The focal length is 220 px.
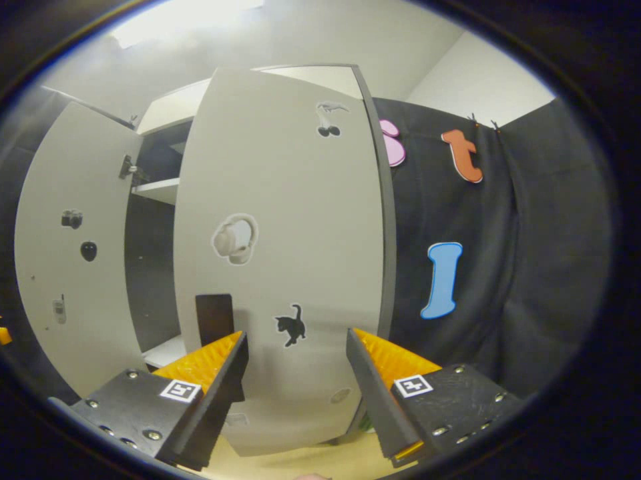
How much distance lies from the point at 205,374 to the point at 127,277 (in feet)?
1.410

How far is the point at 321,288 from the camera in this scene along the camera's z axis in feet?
0.801

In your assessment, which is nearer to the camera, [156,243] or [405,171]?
[156,243]

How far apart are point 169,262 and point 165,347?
0.902 ft

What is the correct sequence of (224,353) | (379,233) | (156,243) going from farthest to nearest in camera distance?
(156,243), (379,233), (224,353)

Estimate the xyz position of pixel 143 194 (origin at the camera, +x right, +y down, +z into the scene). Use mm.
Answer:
(-395, -124, 354)

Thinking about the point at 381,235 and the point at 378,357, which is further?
the point at 381,235

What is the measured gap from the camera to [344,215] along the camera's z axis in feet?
0.862

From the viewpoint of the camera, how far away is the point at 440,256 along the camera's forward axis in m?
0.704

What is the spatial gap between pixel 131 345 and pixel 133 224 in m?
0.315

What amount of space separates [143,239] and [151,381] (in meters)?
0.478

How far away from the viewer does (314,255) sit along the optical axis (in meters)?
0.242

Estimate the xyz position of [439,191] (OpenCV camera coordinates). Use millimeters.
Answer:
(455, -207, 709)

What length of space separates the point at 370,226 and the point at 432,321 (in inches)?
27.03

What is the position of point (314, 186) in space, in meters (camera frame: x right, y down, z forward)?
(-0.006, -0.071, 0.244)

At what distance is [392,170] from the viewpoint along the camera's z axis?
705mm

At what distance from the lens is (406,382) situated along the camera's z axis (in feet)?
0.230

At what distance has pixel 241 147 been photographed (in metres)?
0.202

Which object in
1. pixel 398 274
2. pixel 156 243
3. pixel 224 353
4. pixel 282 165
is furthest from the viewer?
pixel 398 274

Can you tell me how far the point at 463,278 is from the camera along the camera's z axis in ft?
2.330

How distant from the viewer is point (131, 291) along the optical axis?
32.5 cm

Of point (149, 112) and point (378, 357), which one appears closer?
point (378, 357)

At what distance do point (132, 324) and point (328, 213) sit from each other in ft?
1.591
